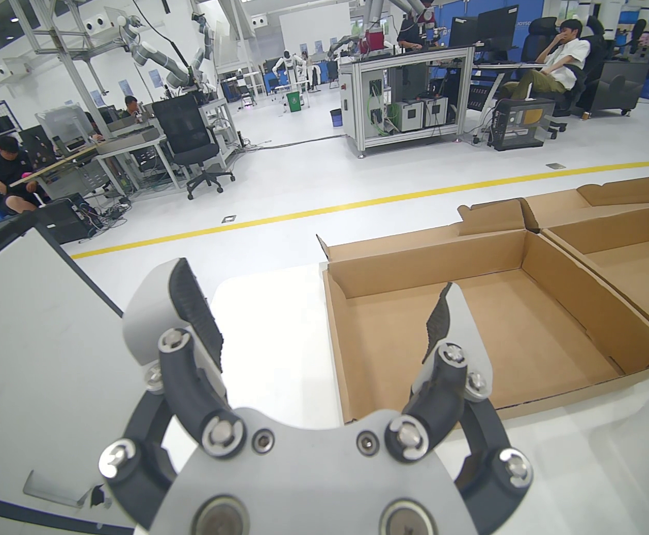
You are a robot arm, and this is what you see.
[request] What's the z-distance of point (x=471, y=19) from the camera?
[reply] Approximately 2.47 meters.
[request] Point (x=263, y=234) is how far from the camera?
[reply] Approximately 1.94 meters.
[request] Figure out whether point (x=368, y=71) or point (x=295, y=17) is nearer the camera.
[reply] Point (x=368, y=71).
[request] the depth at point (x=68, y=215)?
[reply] Approximately 2.36 meters.
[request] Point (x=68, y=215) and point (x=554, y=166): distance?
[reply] Approximately 4.77 meters.
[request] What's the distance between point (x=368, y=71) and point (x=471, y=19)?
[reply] Approximately 1.29 meters.
